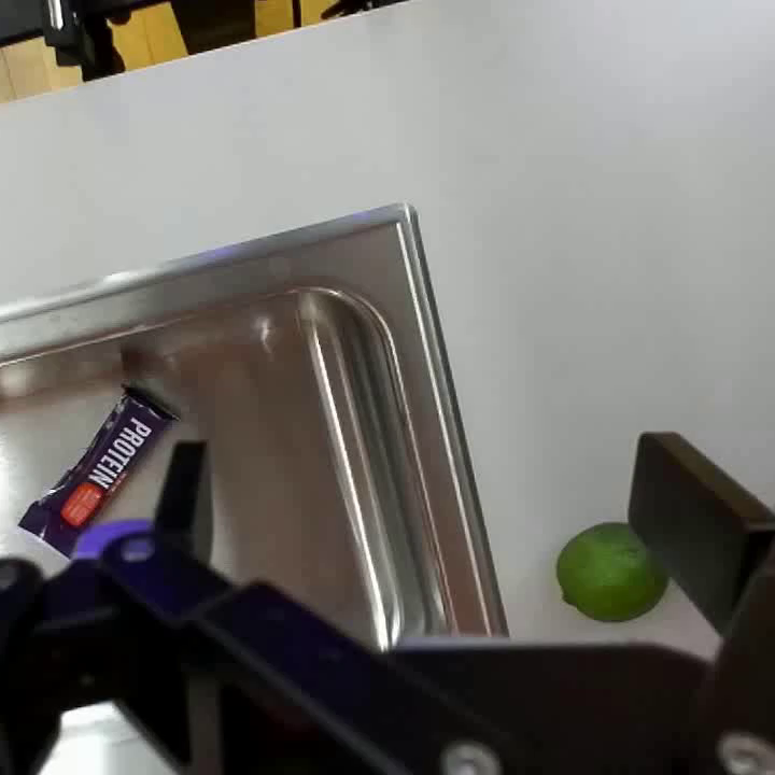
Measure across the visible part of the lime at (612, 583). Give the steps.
Physical size ≈ 7.0 cm
Endpoints: (576, 535), (638, 617)
Size in pixels = sqrt((638 - 576)^2 + (617 - 535)^2) = 103 px
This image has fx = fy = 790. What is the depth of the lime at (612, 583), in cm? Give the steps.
Depth = focal length * physical size / size in pixels = 790 * 7.0 / 103 = 53.7 cm
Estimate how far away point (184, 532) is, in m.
0.13
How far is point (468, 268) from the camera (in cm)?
55.3
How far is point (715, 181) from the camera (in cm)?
54.4
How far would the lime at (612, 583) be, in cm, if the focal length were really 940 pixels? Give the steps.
Depth = focal length * physical size / size in pixels = 940 * 7.0 / 103 = 63.9 cm
